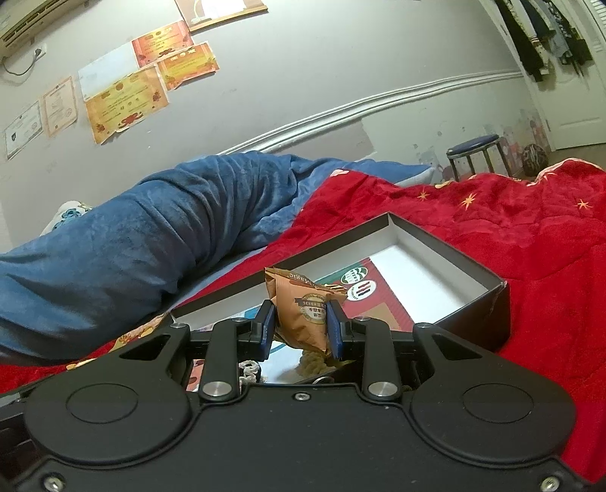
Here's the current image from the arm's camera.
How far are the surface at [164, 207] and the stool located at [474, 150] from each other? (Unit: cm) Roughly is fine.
127 cm
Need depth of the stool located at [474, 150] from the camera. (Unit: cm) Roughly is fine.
109 cm
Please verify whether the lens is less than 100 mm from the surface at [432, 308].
no
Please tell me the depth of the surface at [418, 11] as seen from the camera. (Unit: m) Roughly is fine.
1.37 m
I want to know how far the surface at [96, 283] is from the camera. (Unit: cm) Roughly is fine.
45 cm
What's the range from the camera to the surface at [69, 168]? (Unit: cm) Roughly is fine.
93 cm
